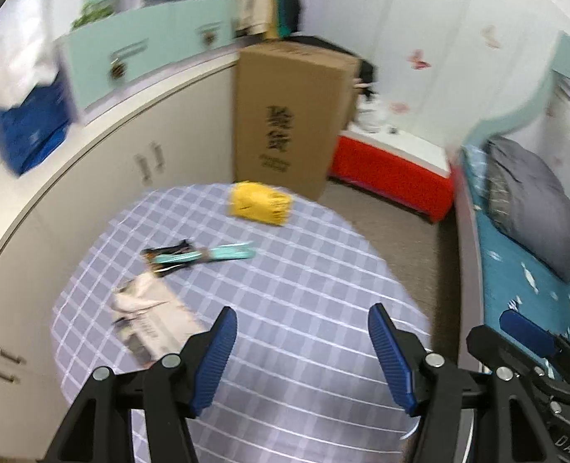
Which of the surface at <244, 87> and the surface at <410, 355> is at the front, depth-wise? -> the surface at <410, 355>
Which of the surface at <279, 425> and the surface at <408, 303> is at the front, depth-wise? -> the surface at <279, 425>
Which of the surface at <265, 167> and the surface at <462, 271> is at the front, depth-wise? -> the surface at <462, 271>
